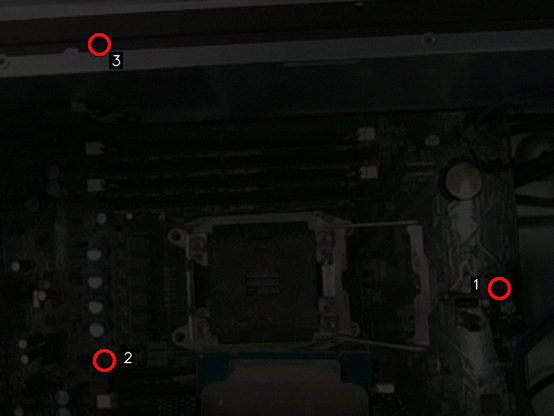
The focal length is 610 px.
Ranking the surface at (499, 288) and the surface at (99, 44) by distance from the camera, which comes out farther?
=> surface at (499, 288)
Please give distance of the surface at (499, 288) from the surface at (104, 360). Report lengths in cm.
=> 22
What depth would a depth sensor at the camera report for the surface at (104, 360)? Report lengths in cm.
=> 33
